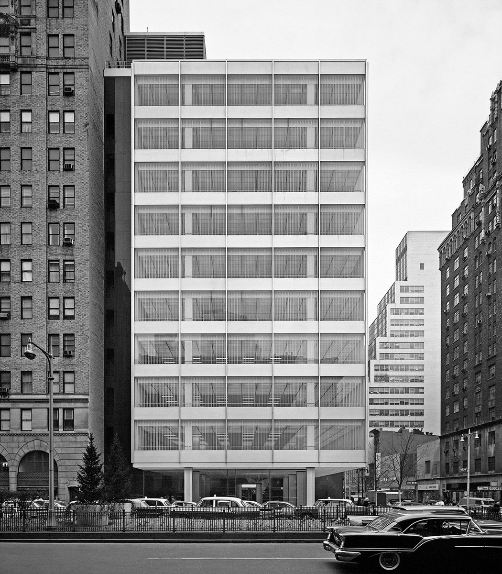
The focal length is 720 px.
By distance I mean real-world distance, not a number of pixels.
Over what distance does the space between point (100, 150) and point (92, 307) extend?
48.9ft

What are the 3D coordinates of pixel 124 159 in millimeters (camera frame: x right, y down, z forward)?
(-11653, -11741, 66250)

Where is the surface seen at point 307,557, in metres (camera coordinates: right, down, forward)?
(1.87, 9.00, 23.94)

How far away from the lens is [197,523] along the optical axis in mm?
30969

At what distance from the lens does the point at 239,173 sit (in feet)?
210

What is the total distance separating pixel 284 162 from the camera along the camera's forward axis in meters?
63.7

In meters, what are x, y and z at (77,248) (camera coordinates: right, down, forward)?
(-14.59, -3.20, 60.53)

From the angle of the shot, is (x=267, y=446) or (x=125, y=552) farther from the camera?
(x=267, y=446)

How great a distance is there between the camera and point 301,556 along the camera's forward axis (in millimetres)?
24219

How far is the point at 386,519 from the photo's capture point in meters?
20.8

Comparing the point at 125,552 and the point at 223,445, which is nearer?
the point at 125,552

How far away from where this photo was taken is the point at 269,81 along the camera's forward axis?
6481 centimetres

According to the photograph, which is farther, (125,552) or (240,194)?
(240,194)

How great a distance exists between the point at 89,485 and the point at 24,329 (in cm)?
2504

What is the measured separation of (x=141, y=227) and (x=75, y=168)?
7529 millimetres

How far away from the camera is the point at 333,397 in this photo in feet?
201

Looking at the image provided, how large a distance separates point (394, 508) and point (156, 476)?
3977 centimetres

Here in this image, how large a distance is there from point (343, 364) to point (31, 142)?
108 feet

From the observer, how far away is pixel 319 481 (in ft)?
227

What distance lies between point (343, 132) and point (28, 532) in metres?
45.5

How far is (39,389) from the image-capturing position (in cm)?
5888
